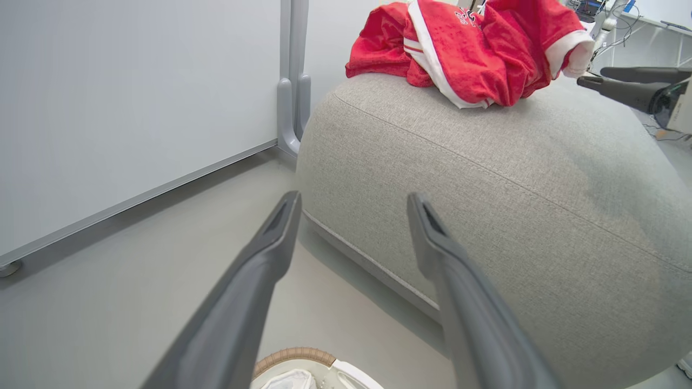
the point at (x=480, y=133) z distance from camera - 33cm
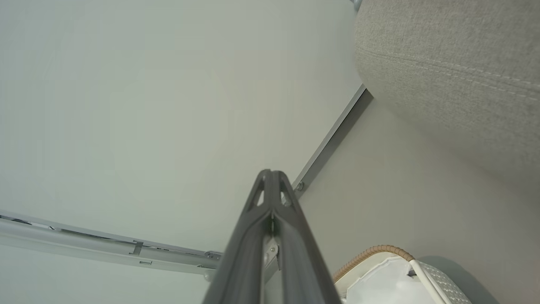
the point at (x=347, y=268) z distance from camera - 43cm
